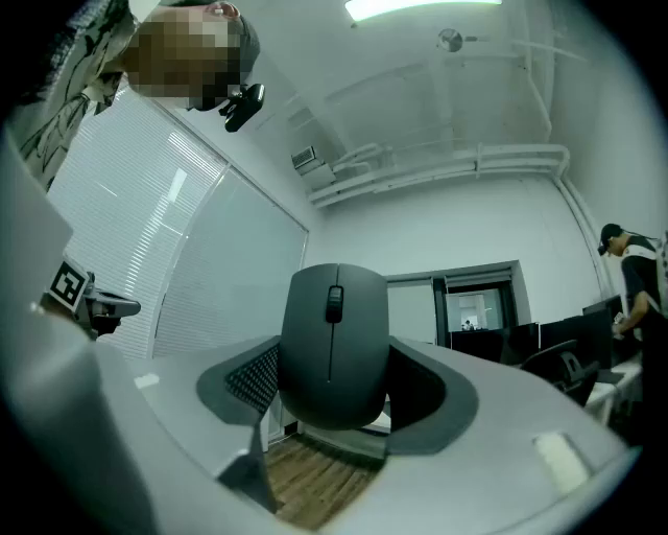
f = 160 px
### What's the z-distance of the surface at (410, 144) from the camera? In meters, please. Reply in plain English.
Relative to the camera, the surface at (410, 144) sits at a depth of 1.63m.

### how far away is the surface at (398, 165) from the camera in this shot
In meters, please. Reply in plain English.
The distance from the camera to the surface at (398, 165) is 1.41m.

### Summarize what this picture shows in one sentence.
A gripper holds a dark grey computer mouse in a white-walled office, with a person with a blurred face at the upper left and another person in a cap near monitors on the right.

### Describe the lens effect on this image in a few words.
Strong fisheye distortion with dark corners

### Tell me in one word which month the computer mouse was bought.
Unknown

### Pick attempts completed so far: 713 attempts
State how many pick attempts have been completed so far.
So far, 713 pick attempts have been completed.

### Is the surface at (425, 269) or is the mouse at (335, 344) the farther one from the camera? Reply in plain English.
Between the surface at (425, 269) and the mouse at (335, 344), the more distant from the lens is the surface at (425, 269).

